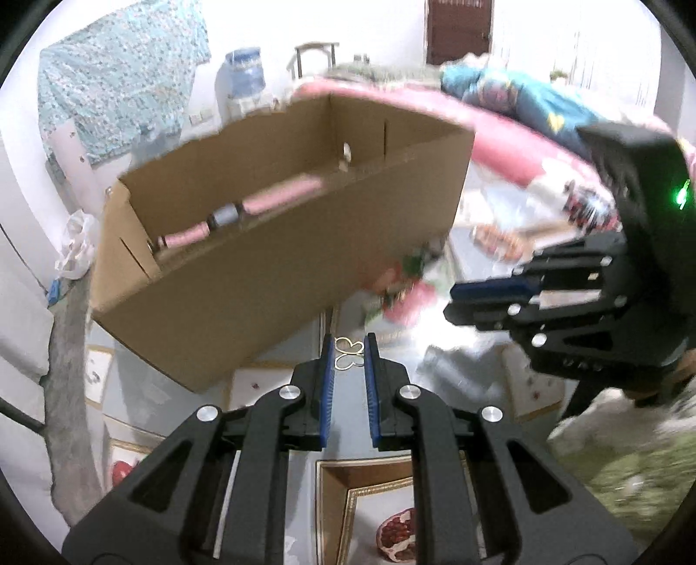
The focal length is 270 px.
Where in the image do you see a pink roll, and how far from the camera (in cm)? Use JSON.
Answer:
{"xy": [279, 196], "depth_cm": 32.1}

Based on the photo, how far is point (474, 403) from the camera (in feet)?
0.52

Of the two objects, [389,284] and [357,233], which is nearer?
[357,233]

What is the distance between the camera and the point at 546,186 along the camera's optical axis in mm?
305

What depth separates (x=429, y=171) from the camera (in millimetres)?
178

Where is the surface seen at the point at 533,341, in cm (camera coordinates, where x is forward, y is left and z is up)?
(9.9, -8.4, -2.9)

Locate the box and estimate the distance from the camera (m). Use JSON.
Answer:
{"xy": [279, 217], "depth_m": 0.122}

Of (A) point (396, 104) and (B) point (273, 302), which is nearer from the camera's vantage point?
(B) point (273, 302)

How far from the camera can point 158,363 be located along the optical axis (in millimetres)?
126

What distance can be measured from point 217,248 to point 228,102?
2.05 m

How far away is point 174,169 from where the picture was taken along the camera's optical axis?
9.34 inches

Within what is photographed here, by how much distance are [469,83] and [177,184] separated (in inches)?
32.41

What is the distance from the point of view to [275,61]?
1503 millimetres

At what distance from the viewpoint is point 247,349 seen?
175 millimetres

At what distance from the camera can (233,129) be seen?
0.26 m

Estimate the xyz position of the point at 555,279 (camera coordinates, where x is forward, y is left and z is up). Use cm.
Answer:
(13.2, -12.9, -0.1)

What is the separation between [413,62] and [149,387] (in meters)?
3.32

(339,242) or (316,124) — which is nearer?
(339,242)

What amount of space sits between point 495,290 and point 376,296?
101 millimetres
